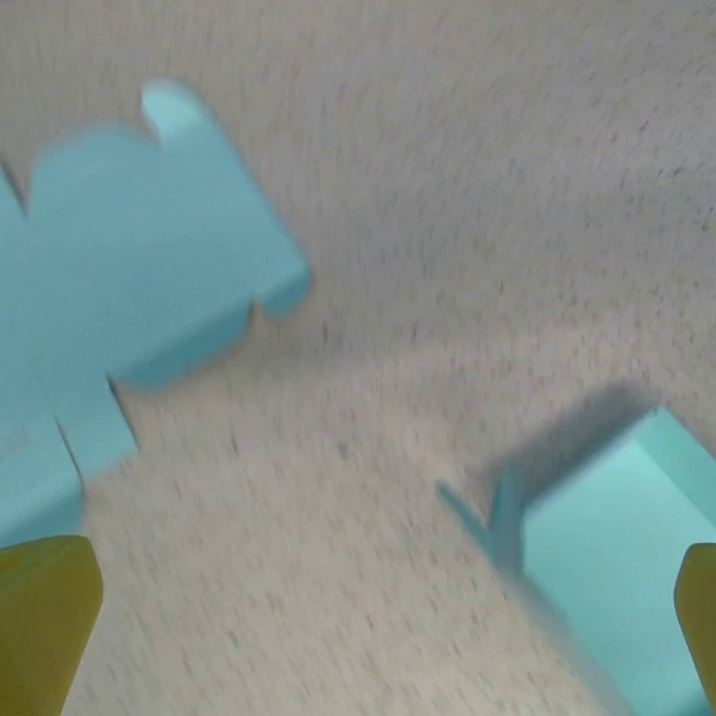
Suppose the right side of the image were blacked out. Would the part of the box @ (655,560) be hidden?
Yes

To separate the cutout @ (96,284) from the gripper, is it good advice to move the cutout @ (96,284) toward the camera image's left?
Yes

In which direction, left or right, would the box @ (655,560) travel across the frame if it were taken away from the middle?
Right

